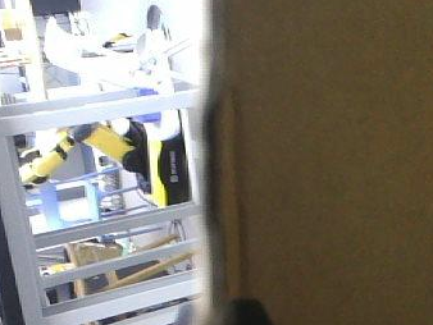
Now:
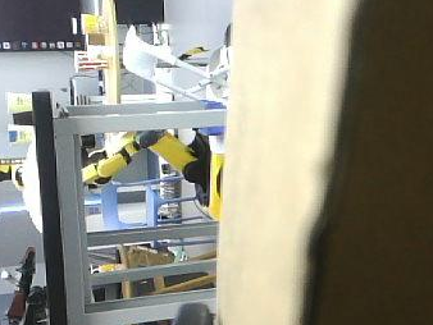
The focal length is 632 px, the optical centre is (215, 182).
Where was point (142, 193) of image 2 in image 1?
[82, 189]
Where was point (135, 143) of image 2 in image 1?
[69, 139]
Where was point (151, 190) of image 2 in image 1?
[91, 184]
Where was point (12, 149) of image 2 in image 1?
out of view
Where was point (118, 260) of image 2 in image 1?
[66, 259]
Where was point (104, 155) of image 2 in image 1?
[37, 154]
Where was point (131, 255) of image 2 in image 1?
[79, 252]
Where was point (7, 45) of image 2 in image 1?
out of view
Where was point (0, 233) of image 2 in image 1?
out of view
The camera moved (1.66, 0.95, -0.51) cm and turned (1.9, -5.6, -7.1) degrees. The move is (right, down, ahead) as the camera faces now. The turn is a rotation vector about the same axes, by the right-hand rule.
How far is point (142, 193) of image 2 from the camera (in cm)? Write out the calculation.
Same point in image 1: (82, 189)
Lens distortion: small
With the camera's turn undone = (82, 189) rotated by (-1.9, 5.6, 7.1) degrees = (144, 197)
Shift in y = 197 − 193 = 4 px, too small to triangulate
Depth by eye ≈ 405.2 cm
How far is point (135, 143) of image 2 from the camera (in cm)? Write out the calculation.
Same point in image 1: (69, 139)
Lens distortion: small
With the camera's turn undone = (69, 139) rotated by (-1.9, 5.6, 7.1) degrees = (138, 147)
Shift in y = 147 − 143 = 4 px, too small to triangulate
Depth by eye ≈ 320.8 cm
